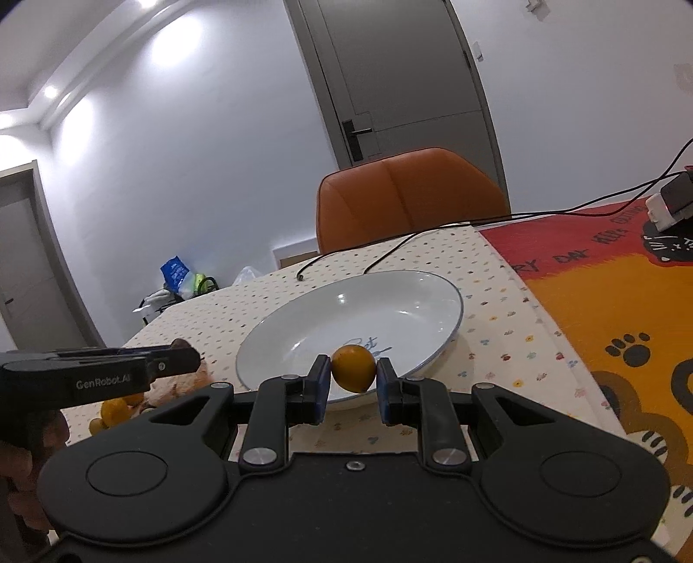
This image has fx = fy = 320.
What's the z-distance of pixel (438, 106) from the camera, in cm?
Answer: Maybe 153.4 centimetres.
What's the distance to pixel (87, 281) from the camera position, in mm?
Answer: That's 2138 millimetres.
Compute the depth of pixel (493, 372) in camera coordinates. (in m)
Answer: Depth: 0.225 metres.
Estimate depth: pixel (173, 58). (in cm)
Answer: About 147.9 centimetres.
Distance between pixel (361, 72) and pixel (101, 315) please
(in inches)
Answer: Straight line: 111.2 inches.
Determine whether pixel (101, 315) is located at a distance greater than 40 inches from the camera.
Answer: Yes
